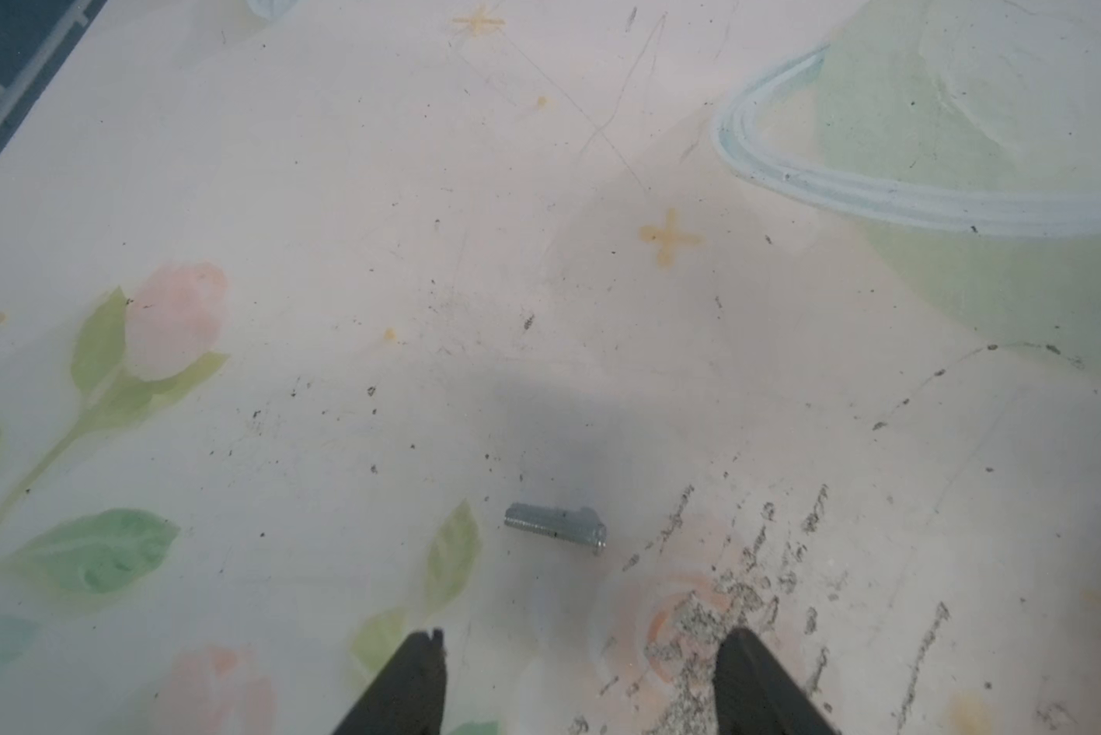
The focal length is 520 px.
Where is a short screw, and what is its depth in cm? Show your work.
Position in the image: (555, 527)
Edges: (510, 506), (607, 534)
Span in pixels = √((607 − 510)² + (534 − 506)²) = 101 px
Physical span ≈ 3.3 cm
Depth = focal length × physical span / span in pixels = 520 × 3.3 / 101 = 17.0 cm
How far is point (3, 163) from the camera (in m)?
0.224
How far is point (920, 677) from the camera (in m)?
0.155
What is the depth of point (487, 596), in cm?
16.4
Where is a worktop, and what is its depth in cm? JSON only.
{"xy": [573, 166], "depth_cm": 21.6}
